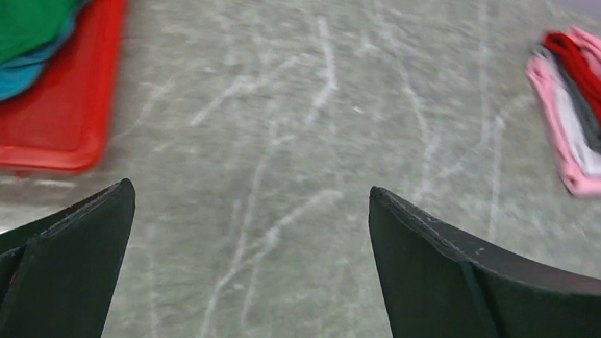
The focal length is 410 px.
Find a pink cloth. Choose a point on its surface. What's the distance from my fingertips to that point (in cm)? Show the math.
Where the fingertips would meet: at (249, 194), depth ≈ 14.9 cm
Pink cloth: at (581, 185), depth ≈ 54.3 cm
Forward = object depth − fingertip depth = 54.3 − 14.9 = 39.4 cm
Right of the fingertips ≈ 43.1 cm
Down from the fingertips ≈ 3.6 cm
Total distance = √(forward² + right² + down²) = √(39.4² + 43.1² + 3.6²) = 58.5 cm
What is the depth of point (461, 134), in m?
0.523
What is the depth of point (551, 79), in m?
0.598
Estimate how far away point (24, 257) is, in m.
0.083
